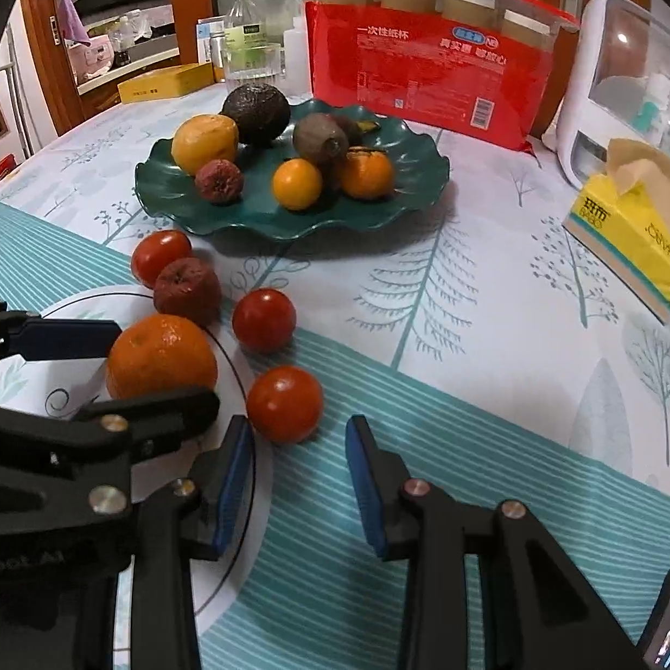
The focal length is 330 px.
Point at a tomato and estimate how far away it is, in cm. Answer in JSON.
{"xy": [286, 404], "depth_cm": 11.2}
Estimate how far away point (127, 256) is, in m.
0.192
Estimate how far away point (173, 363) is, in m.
0.109
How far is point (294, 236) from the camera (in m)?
0.160
